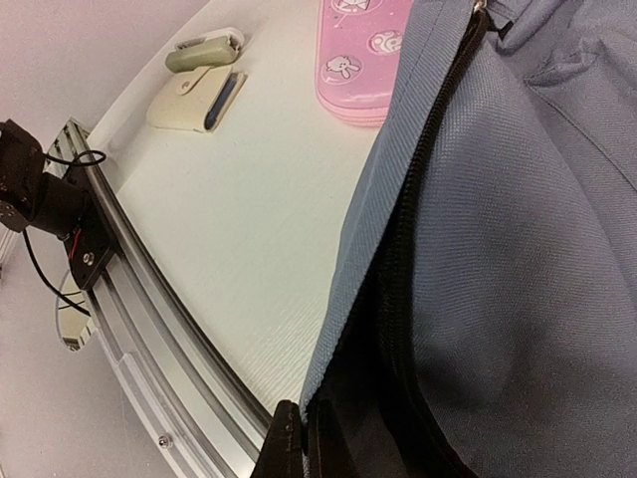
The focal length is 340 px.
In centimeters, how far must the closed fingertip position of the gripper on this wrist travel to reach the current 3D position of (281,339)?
13.6

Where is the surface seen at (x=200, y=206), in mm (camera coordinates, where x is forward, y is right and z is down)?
(289, -97, -29)

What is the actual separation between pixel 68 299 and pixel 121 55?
1.174 ft

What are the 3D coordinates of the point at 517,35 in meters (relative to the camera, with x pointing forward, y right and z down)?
(0.160, 0.127, -0.127)

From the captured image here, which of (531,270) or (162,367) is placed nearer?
(531,270)

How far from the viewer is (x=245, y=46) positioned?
1.135 ft

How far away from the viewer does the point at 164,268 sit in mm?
285

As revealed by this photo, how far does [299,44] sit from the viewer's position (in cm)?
31.3

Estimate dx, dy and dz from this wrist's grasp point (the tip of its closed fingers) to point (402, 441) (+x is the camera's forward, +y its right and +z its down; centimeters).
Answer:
(2.4, 3.4, 3.0)

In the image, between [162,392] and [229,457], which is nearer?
[229,457]

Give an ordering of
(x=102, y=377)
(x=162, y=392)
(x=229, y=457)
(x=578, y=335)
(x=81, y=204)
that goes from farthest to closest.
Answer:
(x=81, y=204) → (x=102, y=377) → (x=162, y=392) → (x=229, y=457) → (x=578, y=335)

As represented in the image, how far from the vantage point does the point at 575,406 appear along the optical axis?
110 millimetres

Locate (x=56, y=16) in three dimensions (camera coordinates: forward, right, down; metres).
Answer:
(0.303, -0.344, -0.301)

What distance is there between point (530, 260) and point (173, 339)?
0.805 feet

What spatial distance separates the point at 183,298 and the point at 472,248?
22.9cm

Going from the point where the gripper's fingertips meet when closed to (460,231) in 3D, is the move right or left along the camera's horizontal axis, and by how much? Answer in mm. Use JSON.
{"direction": "right", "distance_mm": 49}

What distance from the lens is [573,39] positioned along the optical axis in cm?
14.5

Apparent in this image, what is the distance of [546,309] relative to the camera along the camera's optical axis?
4.53 inches

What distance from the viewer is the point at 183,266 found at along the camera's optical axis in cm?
27.7

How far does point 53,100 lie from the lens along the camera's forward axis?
0.38 m

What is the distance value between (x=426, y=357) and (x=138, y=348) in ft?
0.78

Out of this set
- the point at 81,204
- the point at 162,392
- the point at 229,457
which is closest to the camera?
the point at 229,457

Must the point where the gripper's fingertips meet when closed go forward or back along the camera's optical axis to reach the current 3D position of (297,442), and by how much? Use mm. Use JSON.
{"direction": "back", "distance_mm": 22}

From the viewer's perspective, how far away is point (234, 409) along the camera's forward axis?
21.4 cm

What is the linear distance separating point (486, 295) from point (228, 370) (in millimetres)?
184

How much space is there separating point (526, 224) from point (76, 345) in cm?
39.7

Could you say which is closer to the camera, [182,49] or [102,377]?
[102,377]
